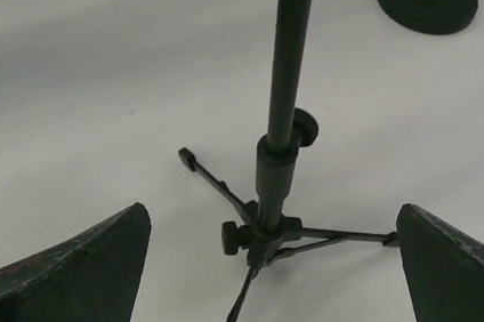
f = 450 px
(1) Tell me which way, left or right, the TCP should go for the round-based stand located at column 438, row 11.
Solution: Right
(2) In the approach direction, what's the distance between the fingertips and the round-based stand located at column 438, row 11, in m?
Solution: 0.346m
